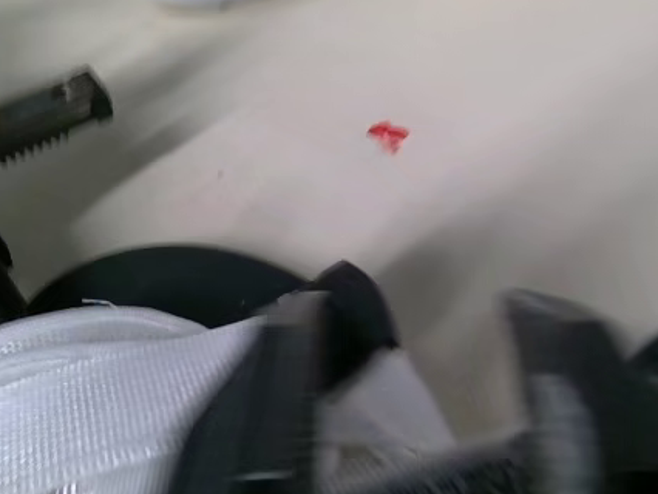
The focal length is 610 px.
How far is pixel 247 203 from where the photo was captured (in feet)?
0.675

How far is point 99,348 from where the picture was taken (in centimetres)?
10.8

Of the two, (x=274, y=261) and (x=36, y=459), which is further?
(x=274, y=261)

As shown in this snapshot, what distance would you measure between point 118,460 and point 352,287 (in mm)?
48

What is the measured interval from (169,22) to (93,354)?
202 millimetres

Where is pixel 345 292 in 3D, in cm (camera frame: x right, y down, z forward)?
(0.3, 0.8, 10.8)

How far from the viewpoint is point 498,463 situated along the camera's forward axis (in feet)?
0.276

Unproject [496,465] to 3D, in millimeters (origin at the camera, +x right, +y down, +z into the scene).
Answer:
(24, 32, 84)

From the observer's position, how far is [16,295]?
0.493 ft

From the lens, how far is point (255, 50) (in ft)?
0.825

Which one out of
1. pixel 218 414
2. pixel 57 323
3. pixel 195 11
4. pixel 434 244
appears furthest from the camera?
pixel 195 11

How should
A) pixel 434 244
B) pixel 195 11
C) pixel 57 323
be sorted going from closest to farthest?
pixel 57 323 < pixel 434 244 < pixel 195 11

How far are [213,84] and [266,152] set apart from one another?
0.151ft

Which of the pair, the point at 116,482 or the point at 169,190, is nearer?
the point at 116,482

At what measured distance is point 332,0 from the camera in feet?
0.850

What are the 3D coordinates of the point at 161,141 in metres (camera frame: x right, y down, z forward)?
(-0.062, -0.039, 0.232)

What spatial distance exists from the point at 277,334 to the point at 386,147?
0.131 meters

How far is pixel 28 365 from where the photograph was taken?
0.104m

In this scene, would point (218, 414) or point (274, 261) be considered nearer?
point (218, 414)

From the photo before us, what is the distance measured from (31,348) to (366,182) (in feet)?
0.391

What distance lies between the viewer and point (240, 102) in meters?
0.236

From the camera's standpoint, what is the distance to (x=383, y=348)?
0.337 ft
